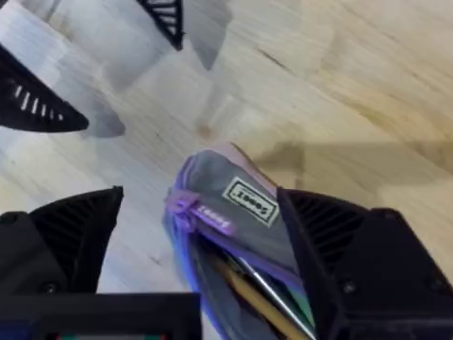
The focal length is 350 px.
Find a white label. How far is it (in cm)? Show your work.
Location: (242, 194)
Opposite edges: (229, 185), (276, 217)
Size in pixels = sqrt((276 - 229)^2 + (217 - 185)^2) = 57 px
Real size: about 3.9 cm
Depth = focal length * real size / size in pixels = 350 * 3.9 / 57 = 23.9 cm
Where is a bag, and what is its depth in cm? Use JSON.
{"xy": [223, 220], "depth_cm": 22.3}
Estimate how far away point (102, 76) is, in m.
0.33
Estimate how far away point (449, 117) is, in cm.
26.4
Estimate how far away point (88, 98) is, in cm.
33.7
